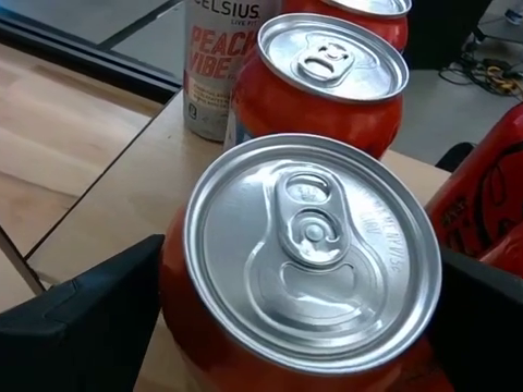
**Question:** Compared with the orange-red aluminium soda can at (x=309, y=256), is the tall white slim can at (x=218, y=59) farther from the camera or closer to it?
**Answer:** farther

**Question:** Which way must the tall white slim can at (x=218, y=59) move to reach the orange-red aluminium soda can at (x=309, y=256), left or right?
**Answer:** right

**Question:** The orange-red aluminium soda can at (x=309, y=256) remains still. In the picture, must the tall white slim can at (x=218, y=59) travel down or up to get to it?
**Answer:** down

